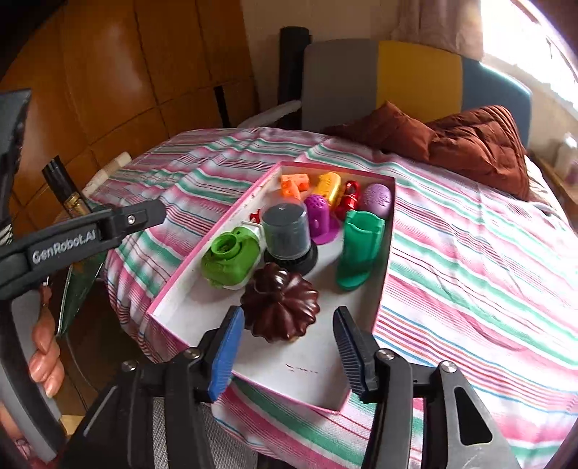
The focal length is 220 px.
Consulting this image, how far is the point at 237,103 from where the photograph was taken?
1169mm

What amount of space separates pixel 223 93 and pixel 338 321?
1.406 meters

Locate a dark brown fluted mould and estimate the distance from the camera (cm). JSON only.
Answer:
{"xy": [280, 306], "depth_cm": 14.9}

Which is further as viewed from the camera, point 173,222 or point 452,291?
point 173,222

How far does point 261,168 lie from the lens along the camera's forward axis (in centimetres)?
40.4

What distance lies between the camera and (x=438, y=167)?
361 mm

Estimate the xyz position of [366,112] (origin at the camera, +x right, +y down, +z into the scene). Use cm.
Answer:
(35.6, -63.0, 80.7)

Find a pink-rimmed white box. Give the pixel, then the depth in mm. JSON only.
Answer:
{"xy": [180, 285], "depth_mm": 213}

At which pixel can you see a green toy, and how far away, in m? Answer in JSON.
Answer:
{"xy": [231, 261], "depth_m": 0.199}

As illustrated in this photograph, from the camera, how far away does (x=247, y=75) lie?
3.672 feet

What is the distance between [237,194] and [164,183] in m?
0.234

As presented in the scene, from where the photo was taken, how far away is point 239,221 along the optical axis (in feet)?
0.947

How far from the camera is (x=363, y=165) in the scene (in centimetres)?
38.1

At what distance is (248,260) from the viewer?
21.0 centimetres

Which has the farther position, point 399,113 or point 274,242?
point 399,113

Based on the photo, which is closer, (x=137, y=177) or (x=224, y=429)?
(x=224, y=429)

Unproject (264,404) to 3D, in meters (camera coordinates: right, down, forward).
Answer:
(-0.019, 0.122, 0.148)

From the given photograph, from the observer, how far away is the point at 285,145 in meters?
0.469

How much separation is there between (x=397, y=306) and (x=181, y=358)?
18.7 centimetres

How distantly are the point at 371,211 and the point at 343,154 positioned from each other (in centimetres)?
22.2

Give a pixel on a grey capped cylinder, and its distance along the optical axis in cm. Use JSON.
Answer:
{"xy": [288, 230], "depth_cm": 18.5}
